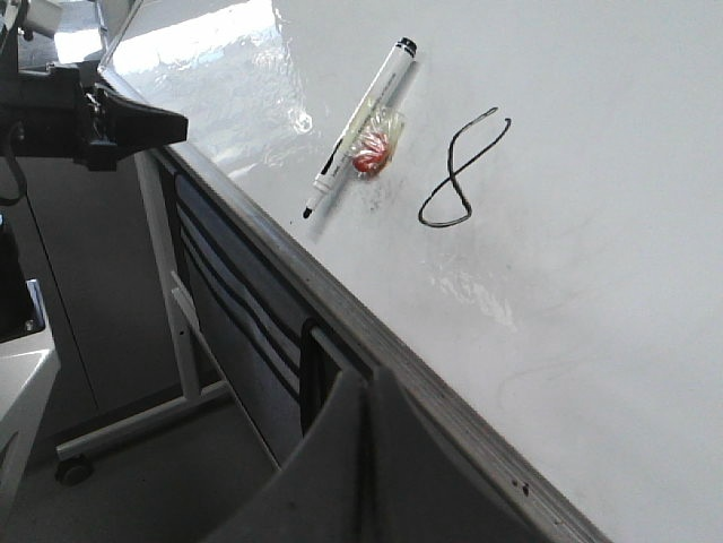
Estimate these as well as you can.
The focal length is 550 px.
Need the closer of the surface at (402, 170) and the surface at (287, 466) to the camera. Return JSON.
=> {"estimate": "surface at (287, 466)"}
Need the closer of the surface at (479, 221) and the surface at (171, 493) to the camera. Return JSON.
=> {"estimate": "surface at (479, 221)"}
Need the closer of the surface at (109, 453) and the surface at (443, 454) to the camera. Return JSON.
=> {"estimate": "surface at (443, 454)"}
